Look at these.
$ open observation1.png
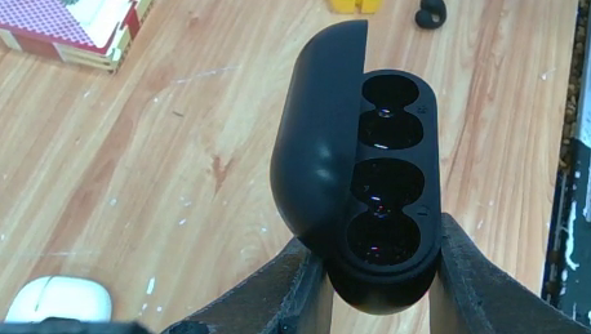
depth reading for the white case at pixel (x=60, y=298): 11 inches
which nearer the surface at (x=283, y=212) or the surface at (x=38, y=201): the surface at (x=283, y=212)
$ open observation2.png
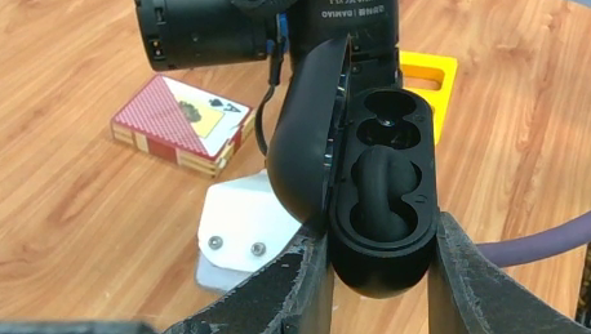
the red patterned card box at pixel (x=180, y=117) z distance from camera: 18 inches
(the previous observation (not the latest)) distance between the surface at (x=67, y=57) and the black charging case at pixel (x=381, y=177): 12 inches
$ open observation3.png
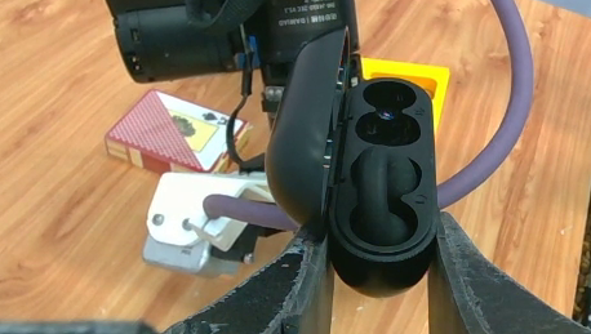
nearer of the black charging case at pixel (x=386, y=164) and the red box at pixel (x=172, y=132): the black charging case
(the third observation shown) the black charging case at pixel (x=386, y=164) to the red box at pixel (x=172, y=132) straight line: 14 inches
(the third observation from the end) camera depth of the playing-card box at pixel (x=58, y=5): 14 inches
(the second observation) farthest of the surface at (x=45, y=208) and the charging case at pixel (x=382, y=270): the surface at (x=45, y=208)
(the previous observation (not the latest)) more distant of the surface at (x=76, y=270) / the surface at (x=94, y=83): the surface at (x=94, y=83)
